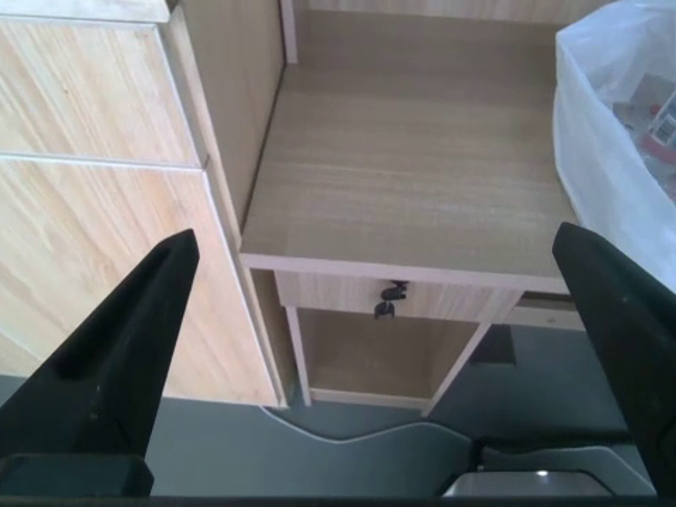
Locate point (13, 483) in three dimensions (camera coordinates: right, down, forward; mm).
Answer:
(-44, 31, 61)

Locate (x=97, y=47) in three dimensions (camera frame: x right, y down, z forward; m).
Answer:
(-0.158, -0.135, 0.301)

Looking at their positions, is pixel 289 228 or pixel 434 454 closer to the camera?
pixel 289 228

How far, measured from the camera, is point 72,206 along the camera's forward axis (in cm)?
45.3

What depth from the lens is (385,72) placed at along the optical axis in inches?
25.62

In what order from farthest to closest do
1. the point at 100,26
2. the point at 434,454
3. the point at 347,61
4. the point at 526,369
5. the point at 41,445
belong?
the point at 526,369 > the point at 434,454 > the point at 347,61 > the point at 100,26 > the point at 41,445

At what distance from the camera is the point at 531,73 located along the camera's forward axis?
0.664 metres

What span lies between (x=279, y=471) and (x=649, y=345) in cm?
103.9

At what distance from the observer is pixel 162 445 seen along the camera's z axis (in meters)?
1.028

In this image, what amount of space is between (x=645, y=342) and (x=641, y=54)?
62.4cm

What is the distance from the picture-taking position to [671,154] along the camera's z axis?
1.731ft

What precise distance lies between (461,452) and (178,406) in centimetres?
65.7

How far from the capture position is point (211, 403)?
1.080m

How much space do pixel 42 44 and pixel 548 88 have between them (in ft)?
1.977

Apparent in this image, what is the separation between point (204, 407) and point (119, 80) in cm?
90.7

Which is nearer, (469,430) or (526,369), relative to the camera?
(469,430)

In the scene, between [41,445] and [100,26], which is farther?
[100,26]

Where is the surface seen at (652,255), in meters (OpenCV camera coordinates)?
(0.281, 0.002, 0.415)

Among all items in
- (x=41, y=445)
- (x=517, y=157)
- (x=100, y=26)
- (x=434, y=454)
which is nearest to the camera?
(x=41, y=445)

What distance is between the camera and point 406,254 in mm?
482

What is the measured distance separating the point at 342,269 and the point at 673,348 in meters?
0.402

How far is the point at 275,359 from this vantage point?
80.4 centimetres

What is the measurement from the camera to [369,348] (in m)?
1.028
